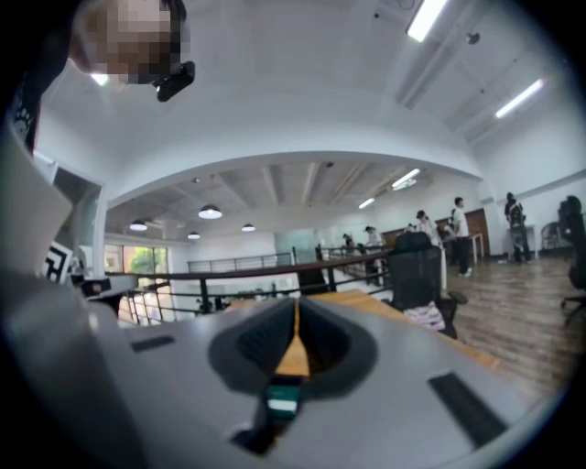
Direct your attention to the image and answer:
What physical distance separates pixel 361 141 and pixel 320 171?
10.284 feet

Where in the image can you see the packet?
[281,401]

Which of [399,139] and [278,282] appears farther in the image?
[278,282]

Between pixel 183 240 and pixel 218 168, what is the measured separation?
258.48 inches

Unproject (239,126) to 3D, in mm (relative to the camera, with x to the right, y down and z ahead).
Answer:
(-726, -1307, 1427)

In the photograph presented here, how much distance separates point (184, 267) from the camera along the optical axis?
5.658 m

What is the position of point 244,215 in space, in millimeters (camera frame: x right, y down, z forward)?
(-2392, -673, 6089)

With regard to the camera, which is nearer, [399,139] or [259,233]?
[399,139]

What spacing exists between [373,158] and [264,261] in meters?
5.663

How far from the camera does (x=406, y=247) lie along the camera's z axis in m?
1.051

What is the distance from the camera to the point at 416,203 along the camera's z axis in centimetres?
408.9

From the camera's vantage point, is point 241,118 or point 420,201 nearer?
point 241,118

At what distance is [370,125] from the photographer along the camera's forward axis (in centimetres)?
153.3

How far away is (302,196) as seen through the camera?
6024 mm

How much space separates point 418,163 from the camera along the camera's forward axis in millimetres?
1593

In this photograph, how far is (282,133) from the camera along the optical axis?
142.0 cm

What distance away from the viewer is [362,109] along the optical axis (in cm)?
158.9

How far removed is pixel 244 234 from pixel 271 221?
54.99 inches
